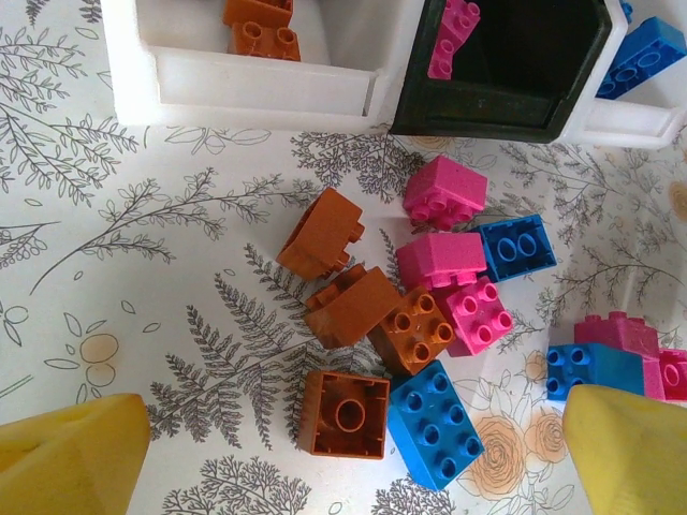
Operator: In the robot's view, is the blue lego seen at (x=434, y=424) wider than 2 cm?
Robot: yes
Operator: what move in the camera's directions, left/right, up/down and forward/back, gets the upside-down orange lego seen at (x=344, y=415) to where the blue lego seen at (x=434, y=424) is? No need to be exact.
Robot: 4 cm to the right, 1 cm down, 1 cm forward
